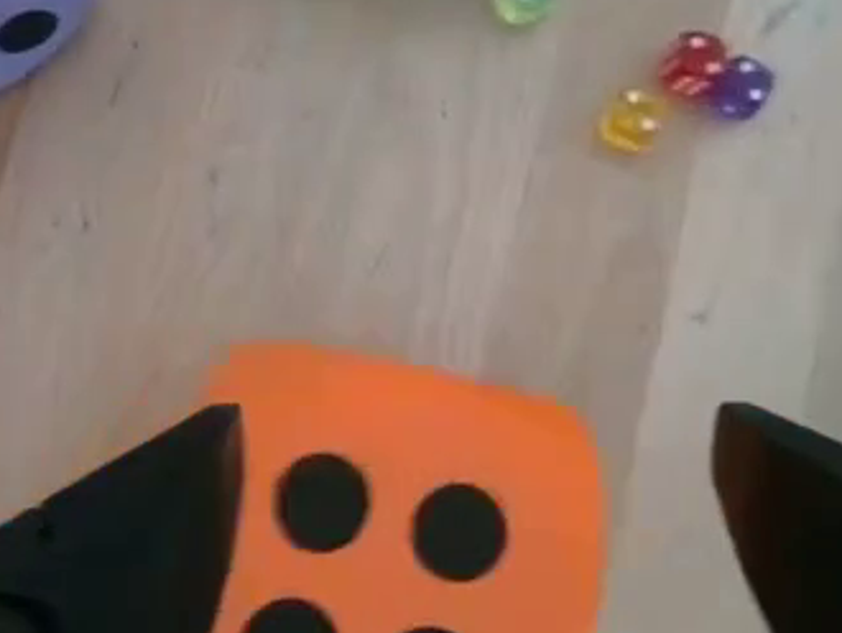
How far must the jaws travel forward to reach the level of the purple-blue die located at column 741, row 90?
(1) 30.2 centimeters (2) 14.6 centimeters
(2)

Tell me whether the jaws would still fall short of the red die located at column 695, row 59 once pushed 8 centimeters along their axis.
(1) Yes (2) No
(1)

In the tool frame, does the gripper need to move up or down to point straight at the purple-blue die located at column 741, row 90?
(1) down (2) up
(2)

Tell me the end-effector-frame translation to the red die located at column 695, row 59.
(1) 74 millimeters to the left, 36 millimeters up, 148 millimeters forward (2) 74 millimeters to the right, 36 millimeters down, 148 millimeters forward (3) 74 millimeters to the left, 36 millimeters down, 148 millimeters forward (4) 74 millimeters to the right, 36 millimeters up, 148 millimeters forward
(4)

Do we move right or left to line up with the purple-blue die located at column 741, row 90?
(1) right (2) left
(1)

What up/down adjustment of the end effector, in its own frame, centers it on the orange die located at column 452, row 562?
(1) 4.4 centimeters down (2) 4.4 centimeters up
(1)

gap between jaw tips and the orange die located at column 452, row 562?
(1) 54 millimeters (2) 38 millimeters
(1)

